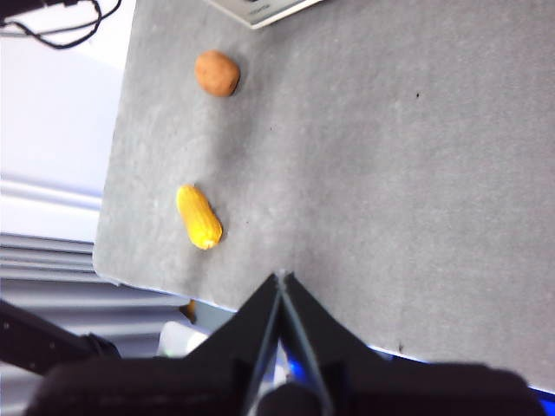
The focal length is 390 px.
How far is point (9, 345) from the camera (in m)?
0.46
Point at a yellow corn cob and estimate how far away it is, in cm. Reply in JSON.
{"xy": [203, 225], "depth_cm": 56.6}
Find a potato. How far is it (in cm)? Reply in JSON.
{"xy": [217, 73], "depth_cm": 58.8}
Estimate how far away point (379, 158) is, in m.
0.42
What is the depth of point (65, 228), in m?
1.44
